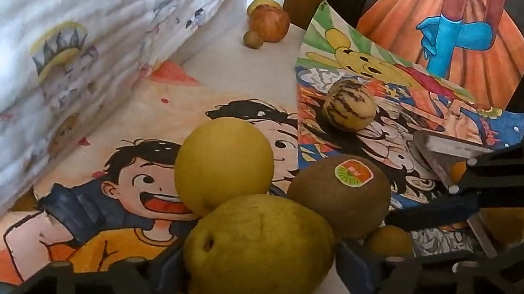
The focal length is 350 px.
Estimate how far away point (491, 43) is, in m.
0.81
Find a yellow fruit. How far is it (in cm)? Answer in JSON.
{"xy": [225, 161], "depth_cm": 16.6}
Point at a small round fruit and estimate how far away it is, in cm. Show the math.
Pixel: (349, 107)
Opposite edges: (331, 86), (367, 126)
Size in pixels = √((367 - 331)² + (126 - 86)²) = 54 px
Physical size ≈ 5.1 cm
Distance from the camera = focal length × physical size / size in pixels = 350 × 5.1 / 54 = 33.1 cm
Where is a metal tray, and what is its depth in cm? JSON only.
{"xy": [442, 150], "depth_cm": 35.1}
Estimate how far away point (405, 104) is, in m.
0.42
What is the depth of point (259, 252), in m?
0.12
